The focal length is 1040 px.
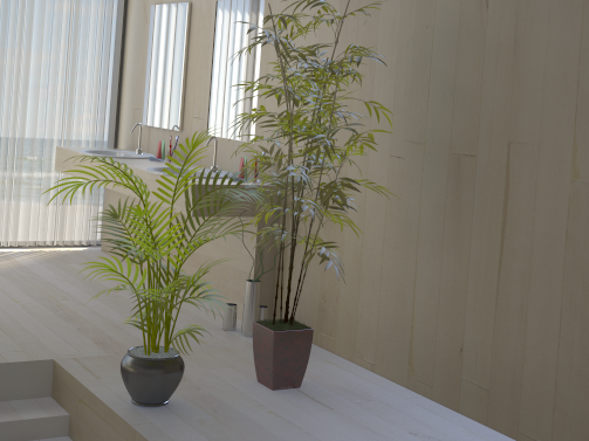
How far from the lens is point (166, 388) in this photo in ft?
13.9

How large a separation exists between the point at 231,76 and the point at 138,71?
1523 mm

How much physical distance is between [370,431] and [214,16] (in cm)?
328

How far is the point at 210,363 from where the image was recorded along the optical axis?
5.00m

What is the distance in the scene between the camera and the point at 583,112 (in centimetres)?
383

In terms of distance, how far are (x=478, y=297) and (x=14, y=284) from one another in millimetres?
3240

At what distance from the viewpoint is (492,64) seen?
14.0 ft

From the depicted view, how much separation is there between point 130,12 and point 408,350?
412cm

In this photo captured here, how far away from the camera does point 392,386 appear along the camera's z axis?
15.8ft

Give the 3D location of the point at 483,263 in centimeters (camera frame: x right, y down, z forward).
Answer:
(79, 18, 434)

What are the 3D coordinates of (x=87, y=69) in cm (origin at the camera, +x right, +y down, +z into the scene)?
(-155, -113, 773)

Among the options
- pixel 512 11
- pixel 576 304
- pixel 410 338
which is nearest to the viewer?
pixel 576 304

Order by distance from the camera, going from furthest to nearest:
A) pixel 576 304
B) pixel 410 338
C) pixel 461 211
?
pixel 410 338 > pixel 461 211 > pixel 576 304

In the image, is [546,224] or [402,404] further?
[402,404]

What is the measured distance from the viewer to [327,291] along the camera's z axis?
5395mm

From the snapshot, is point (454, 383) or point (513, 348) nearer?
point (513, 348)

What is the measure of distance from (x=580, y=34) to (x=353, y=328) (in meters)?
1.99

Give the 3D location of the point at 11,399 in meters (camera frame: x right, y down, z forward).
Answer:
(-1.27, 0.79, 4.81)

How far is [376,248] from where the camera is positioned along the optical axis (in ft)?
16.4

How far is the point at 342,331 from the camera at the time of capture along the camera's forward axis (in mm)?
5275

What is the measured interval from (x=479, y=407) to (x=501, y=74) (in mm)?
1381

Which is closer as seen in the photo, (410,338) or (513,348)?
(513,348)

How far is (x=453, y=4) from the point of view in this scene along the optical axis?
4.48 metres
